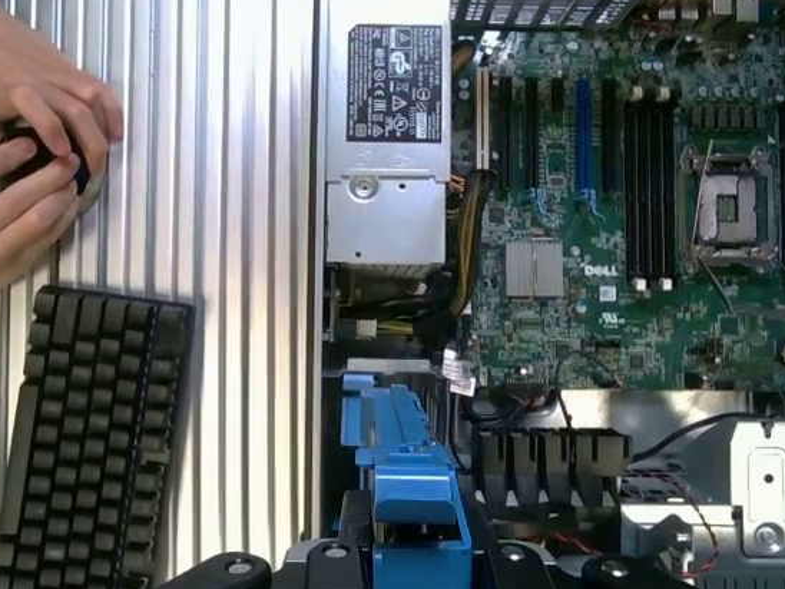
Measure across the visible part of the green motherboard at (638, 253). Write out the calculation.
Real size ≈ 28.2 cm
Endpoints: (638, 29), (638, 387)
Size in the image = 387 − 29 = 358 px
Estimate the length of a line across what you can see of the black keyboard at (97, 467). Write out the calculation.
Real size ≈ 11.5 cm
Endpoints: (12, 454), (163, 478)
Size in the image = √((163 − 12)² + (478 − 454)²) = 153 px
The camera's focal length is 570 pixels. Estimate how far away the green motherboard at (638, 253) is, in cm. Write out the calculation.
Distance = focal length × real size ÷ size in the image = 570 × 28.2 ÷ 358 = 44.9 cm
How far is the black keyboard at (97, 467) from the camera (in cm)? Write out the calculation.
Distance = focal length × real size ÷ size in the image = 570 × 11.5 ÷ 153 = 42.8 cm
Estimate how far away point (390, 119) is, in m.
0.295
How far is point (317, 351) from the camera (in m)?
0.287
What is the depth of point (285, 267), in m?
0.462
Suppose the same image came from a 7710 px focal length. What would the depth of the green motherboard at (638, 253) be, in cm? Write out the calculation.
Distance = focal length × real size ÷ size in the image = 7710 × 28.2 ÷ 358 = 607.3 cm
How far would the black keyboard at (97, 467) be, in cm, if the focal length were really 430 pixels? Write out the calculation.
Distance = focal length × real size ÷ size in the image = 430 × 11.5 ÷ 153 = 32.3 cm
